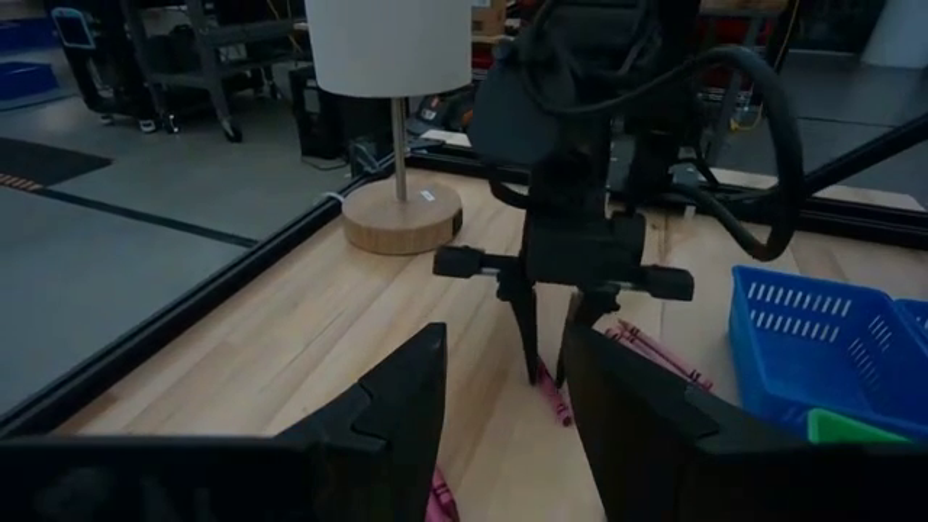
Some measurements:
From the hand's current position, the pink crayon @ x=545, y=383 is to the right.
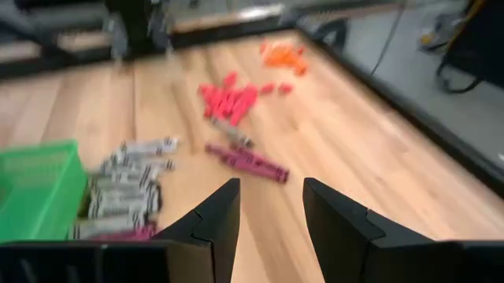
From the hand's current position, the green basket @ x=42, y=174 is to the left.
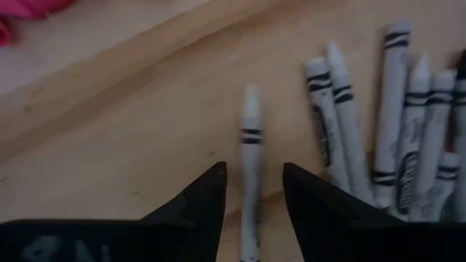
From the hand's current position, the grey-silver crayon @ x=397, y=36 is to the right.
